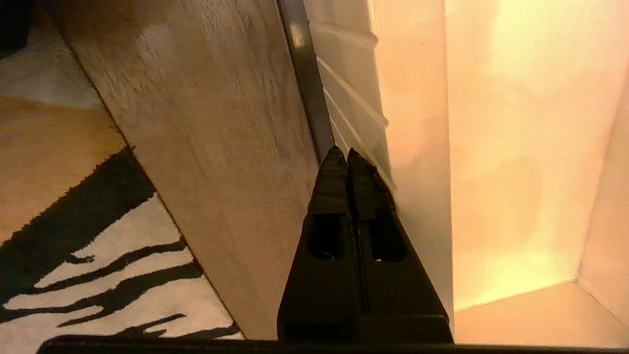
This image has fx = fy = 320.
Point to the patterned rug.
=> (73, 255)
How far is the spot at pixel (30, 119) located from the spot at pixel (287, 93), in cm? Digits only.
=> 36.0
